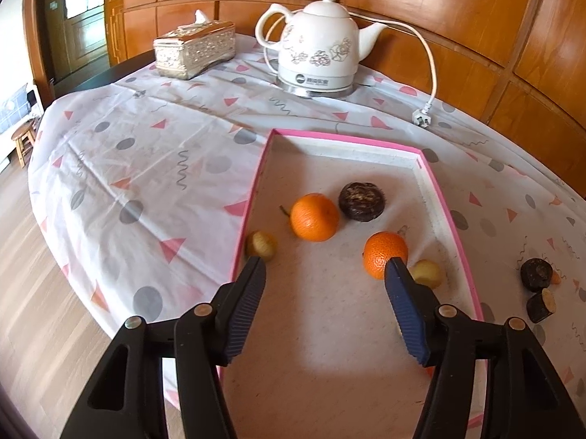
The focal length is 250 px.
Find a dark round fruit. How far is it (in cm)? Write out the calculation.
Position in the image: (362, 201)
Edges: (338, 201), (385, 203)
Size in pixels = √((385 - 338)² + (203 - 201)²) = 47 px
Real size ≈ 4.4 cm
Depth = focal length × real size / size in pixels = 250 × 4.4 / 47 = 23.4 cm
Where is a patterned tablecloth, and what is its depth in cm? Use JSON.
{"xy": [134, 163], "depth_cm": 24.5}
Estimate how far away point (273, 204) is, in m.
0.236
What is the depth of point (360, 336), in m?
0.163
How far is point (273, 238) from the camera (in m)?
0.186
